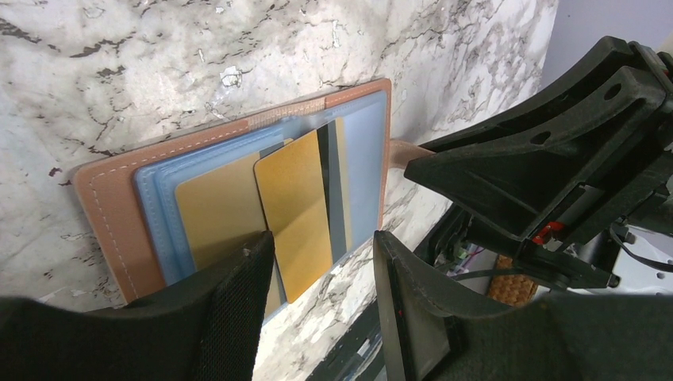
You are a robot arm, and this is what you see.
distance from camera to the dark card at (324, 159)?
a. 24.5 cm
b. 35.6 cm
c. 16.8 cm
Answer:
c. 16.8 cm
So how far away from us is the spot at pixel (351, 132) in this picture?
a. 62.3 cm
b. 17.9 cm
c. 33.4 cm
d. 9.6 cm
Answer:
b. 17.9 cm
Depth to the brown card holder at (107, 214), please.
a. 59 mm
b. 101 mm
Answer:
b. 101 mm
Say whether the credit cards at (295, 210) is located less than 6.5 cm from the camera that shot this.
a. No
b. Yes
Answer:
a. No
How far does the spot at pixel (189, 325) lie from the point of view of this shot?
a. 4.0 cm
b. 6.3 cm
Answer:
b. 6.3 cm
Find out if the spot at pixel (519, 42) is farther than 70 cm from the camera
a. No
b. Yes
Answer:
a. No
